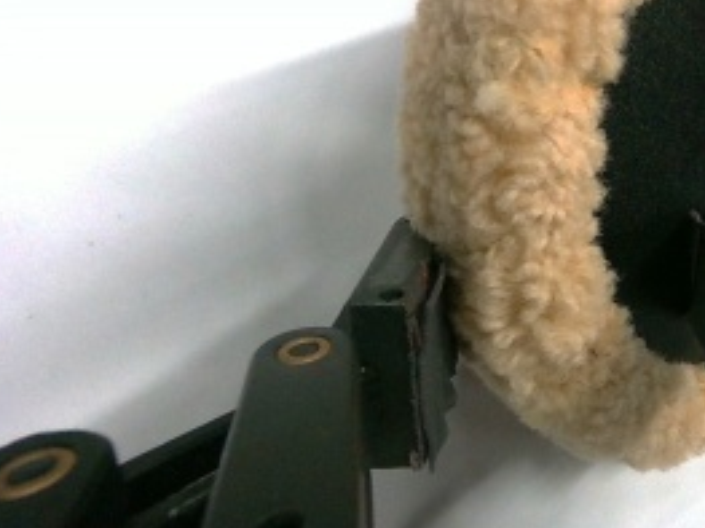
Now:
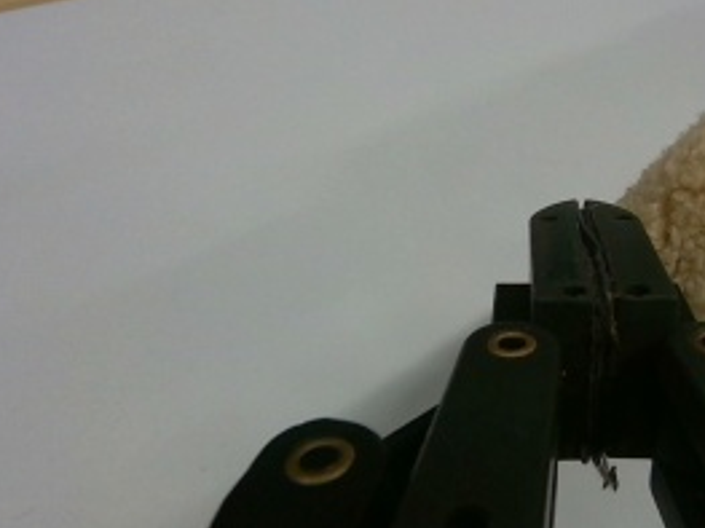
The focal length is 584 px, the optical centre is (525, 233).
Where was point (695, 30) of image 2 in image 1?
out of view
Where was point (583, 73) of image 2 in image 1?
out of view
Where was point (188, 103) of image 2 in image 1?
out of view
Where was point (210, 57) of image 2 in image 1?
out of view
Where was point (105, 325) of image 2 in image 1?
out of view
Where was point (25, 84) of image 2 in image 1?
out of view
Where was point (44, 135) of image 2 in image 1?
out of view
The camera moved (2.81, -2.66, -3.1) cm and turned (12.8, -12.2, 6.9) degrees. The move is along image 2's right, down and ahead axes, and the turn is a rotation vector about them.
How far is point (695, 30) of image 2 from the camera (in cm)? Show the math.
Same point in image 1: out of view, so can't triangulate
Depth: about 35.2 cm
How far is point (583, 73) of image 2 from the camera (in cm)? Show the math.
Same point in image 1: out of view, so can't triangulate
Depth: about 30.6 cm
